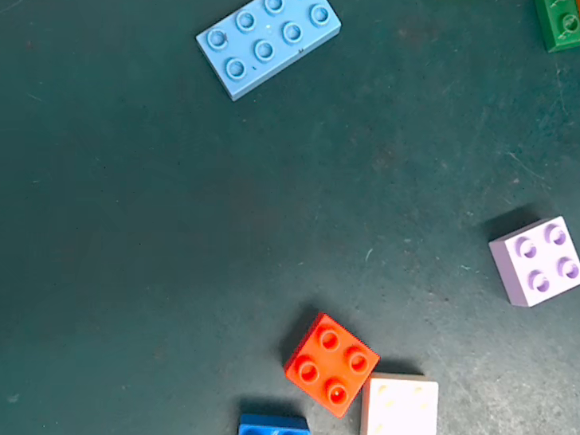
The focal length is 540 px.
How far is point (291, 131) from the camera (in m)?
0.260
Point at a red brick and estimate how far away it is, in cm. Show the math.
Position in the image: (331, 365)
Edge pixels: (311, 397), (352, 333)
Size in the image = sqrt((352 - 311)^2 + (397 - 333)^2) = 76 px
Real size: about 3.2 cm
Depth = focal length * real size / size in the image = 540 * 3.2 / 76 = 22.7 cm
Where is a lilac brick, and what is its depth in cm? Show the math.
Position in the image: (536, 261)
Edge pixels: (500, 278), (574, 248)
Size in the image = sqrt((574 - 500)^2 + (278 - 248)^2) = 80 px
Real size: about 3.7 cm
Depth = focal length * real size / size in the image = 540 * 3.7 / 80 = 25.0 cm
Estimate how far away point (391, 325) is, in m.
0.259
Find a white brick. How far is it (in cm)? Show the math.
Position in the image: (399, 417)
Edge pixels: (362, 413), (437, 417)
Size in the image = sqrt((437 - 362)^2 + (417 - 413)^2) = 75 px
Real size: about 3.4 cm
Depth = focal length * real size / size in the image = 540 * 3.4 / 75 = 24.5 cm
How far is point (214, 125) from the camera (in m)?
0.256
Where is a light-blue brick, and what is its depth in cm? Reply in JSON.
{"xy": [268, 33], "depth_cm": 25.4}
